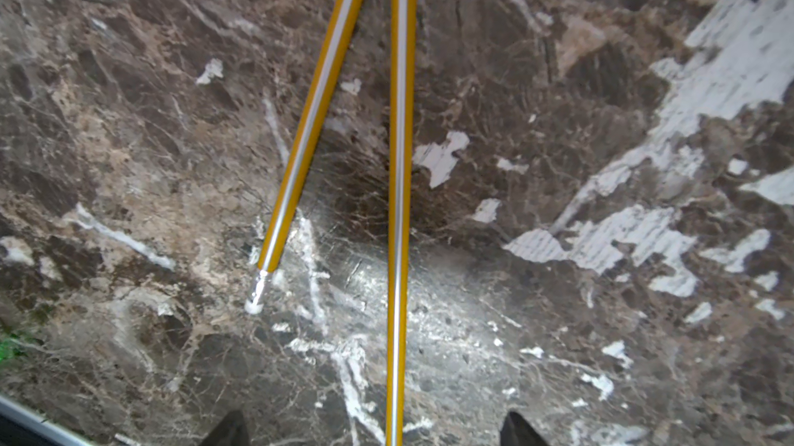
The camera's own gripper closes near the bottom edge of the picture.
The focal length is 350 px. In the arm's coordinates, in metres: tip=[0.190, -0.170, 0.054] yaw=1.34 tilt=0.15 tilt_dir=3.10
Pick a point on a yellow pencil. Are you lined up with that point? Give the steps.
Yellow pencil: at (268, 264)
Going straight down, the gripper lands at: (376, 329)
Offset right in the picture ≈ -0.039 m
Offset up in the picture ≈ 0.028 m
Picture right, in the arm's axes = (cos(yaw), sin(yaw)) = (cos(1.34), sin(1.34)) = (0.229, 0.973)
Picture up, in the arm's axes = (-sin(yaw), cos(yaw)) = (-0.973, 0.229)
Move = offset right * picture right + offset up * picture up = -0.039 * (0.229, 0.973) + 0.028 * (-0.973, 0.229) = (-0.036, -0.032) m
Target = tip + move = (0.190, -0.170) + (-0.036, -0.032) = (0.154, -0.202) m
Length of the move = sqrt((-0.036)^2 + (-0.032)^2) = 0.048 m
Lined up (within 0.02 m)? 0.048 >= 0.02, so no
